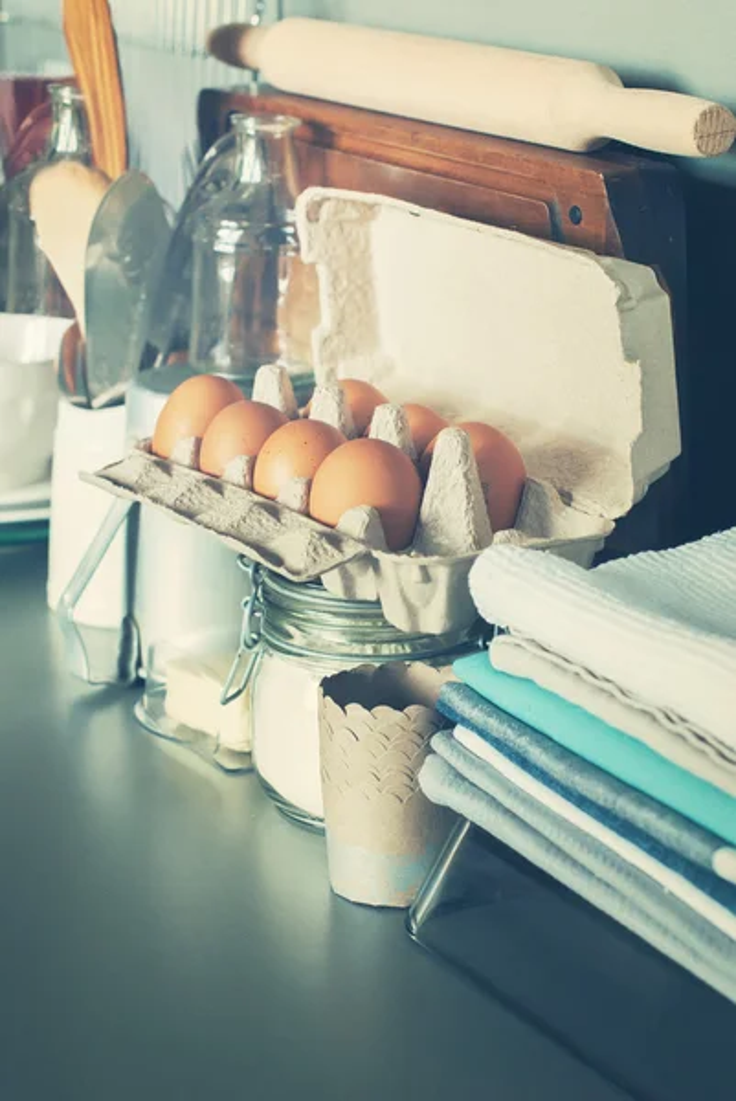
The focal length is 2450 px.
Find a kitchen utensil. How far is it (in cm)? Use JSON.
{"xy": [122, 283], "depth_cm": 125.6}
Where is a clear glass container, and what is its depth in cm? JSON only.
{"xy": [252, 261], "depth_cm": 131.8}
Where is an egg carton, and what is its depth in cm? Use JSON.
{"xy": [461, 366], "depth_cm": 118.7}
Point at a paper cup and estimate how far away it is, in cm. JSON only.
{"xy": [379, 780], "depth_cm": 99.6}
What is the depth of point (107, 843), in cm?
106.0
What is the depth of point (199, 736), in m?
1.140
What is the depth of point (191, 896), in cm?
102.4
